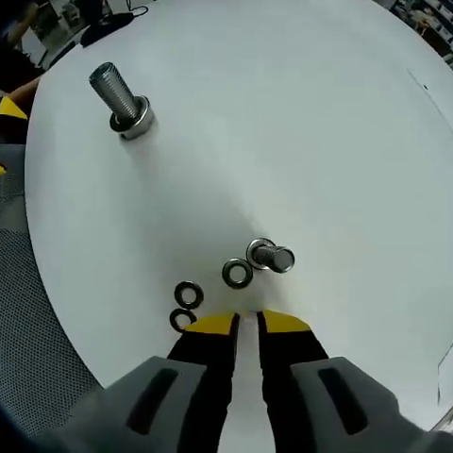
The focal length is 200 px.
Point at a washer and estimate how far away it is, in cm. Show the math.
Location: (236, 261)
Opposite edges: (237, 258), (237, 289)
Apparent span = 289 - 258 = 31 px
Actual span ≈ 2.0 cm
Depth = focal length * actual span / apparent span = 200 * 2.0 / 31 = 12.9 cm
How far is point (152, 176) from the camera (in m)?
0.131
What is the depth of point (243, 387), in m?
0.114
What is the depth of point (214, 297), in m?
0.122
